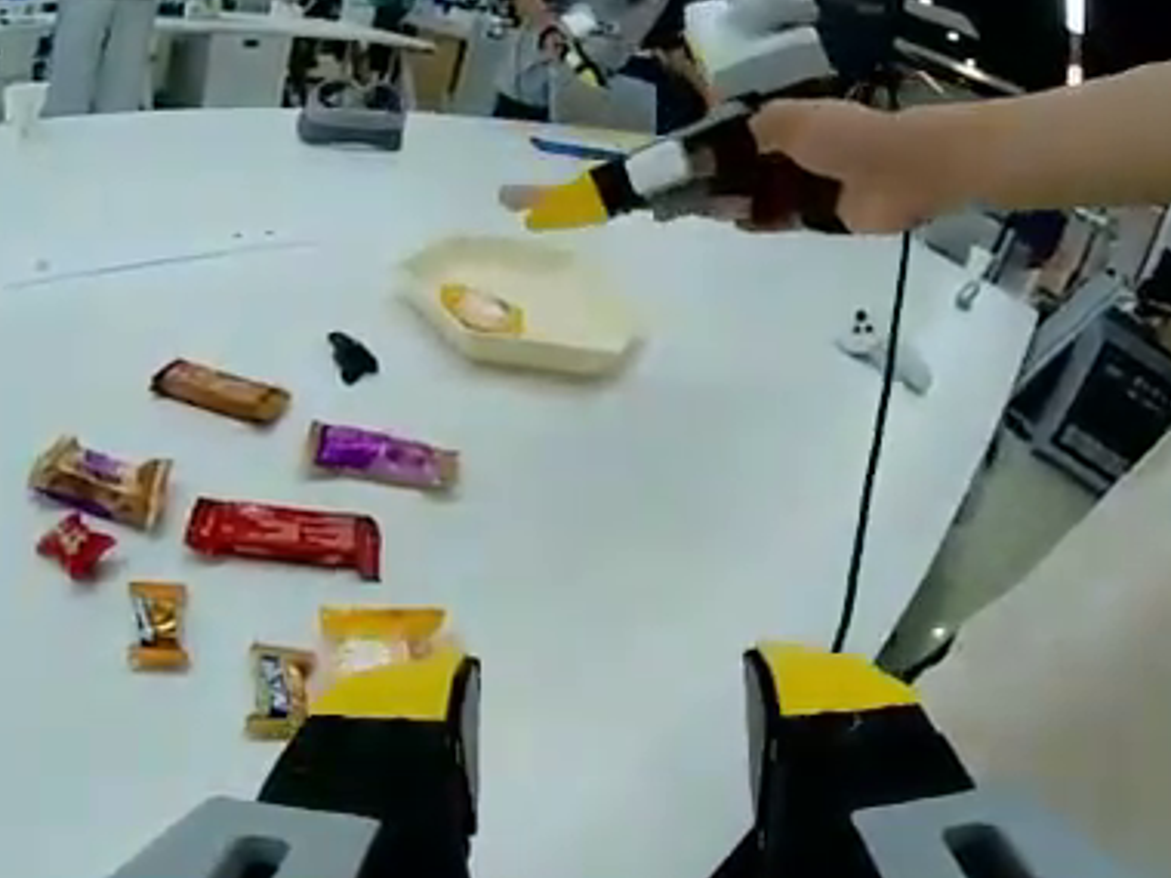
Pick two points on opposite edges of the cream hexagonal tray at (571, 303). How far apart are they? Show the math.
Physical size: about 20.4 cm
Edges: (402, 286), (637, 319)
Size in the image = sqrt((637 - 402)^2 + (319 - 286)^2) = 237 px
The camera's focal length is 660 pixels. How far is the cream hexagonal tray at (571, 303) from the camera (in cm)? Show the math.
Depth = focal length * physical size / size in the image = 660 * 20.4 / 237 = 56.8 cm
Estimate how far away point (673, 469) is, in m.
0.433
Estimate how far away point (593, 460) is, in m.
0.416
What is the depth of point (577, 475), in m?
0.396
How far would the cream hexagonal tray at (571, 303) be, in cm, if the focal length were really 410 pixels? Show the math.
Depth = focal length * physical size / size in the image = 410 * 20.4 / 237 = 35.3 cm
